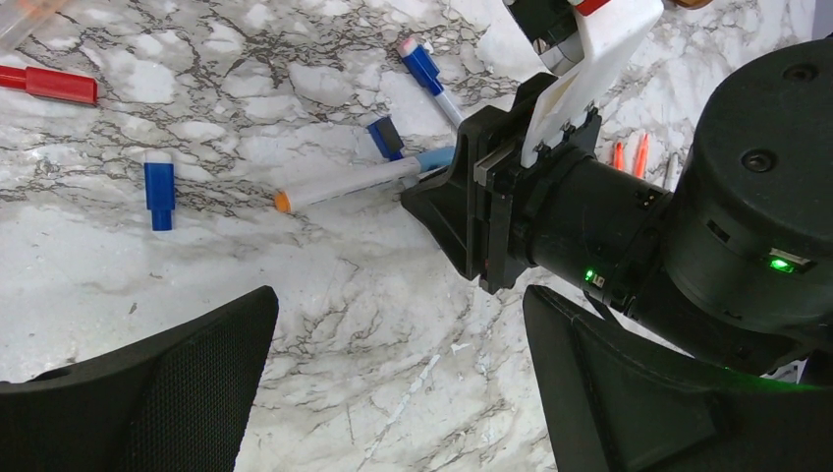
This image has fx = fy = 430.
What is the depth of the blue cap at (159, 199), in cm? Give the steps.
True size ≈ 3.4 cm
Edges: (158, 163), (161, 231)
Apparent size = sqrt((161 - 158)^2 + (231 - 163)^2) = 68 px
Depth = focal length * true size / apparent size = 430 * 3.4 / 68 = 21.5 cm
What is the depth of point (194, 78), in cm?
22.4
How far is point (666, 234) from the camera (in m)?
0.142
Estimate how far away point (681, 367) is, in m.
0.077
